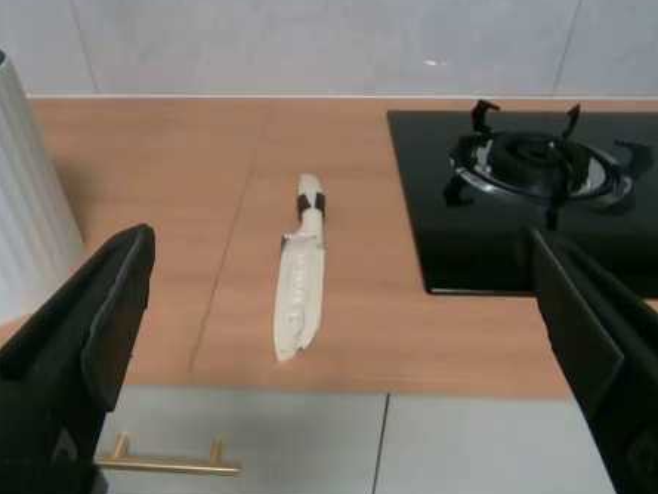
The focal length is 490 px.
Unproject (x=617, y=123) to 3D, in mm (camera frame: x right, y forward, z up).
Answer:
(392, 678, 169)

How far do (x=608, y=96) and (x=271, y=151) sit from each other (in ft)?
2.07

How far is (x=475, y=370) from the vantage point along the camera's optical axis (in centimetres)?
36.0

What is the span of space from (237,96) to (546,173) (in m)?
0.46

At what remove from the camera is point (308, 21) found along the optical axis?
779 millimetres

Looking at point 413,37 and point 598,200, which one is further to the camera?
point 413,37

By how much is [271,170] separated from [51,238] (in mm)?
253

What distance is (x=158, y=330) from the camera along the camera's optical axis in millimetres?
379

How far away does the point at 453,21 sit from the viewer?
2.578 feet

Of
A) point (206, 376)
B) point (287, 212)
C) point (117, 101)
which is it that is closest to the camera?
point (206, 376)

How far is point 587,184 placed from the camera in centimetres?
55.3

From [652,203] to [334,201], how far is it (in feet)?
1.11

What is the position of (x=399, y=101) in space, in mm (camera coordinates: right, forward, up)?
(108, 747, 223)

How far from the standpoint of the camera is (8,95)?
352 mm

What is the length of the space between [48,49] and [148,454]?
28.43 inches

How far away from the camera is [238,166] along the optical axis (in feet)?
1.90

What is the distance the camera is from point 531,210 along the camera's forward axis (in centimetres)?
51.2

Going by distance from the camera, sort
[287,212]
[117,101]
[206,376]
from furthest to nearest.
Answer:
[117,101]
[287,212]
[206,376]

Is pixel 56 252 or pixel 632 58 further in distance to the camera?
pixel 632 58

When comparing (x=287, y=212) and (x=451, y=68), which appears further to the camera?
(x=451, y=68)

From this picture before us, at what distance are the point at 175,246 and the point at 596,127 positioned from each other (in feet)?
1.87

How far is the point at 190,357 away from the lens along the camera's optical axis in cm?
36.5

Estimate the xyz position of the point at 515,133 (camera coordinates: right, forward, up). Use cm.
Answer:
(23.5, 62.6, 14.4)
